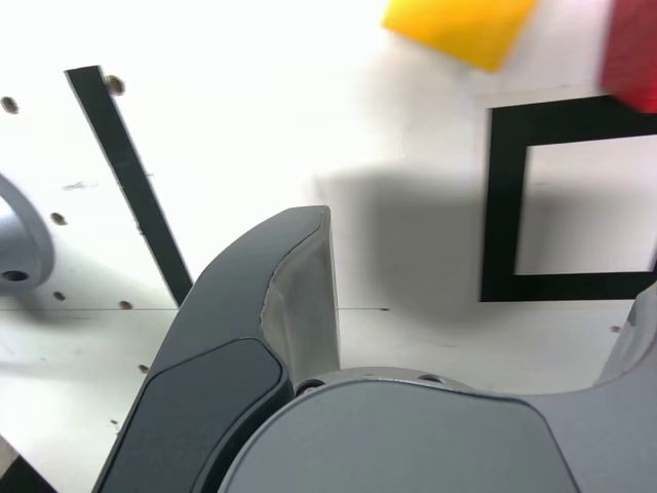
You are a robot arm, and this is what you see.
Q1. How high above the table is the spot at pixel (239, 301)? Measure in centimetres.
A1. Around 12.1 cm

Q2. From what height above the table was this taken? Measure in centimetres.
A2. Around 18.1 cm

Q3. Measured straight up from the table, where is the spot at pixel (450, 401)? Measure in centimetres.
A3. Around 14.3 cm

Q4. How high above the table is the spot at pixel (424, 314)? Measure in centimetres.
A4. Around 0.0 cm

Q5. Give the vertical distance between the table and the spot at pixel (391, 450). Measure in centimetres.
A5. Around 15.1 cm

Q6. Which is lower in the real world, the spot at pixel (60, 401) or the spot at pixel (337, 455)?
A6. The spot at pixel (60, 401)

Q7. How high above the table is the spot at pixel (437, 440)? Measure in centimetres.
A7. Around 14.9 cm

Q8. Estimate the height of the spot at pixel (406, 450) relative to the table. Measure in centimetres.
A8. Around 15.1 cm

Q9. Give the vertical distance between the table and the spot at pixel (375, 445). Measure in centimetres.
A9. Around 15.0 cm

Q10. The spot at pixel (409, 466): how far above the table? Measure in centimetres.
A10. Around 15.3 cm

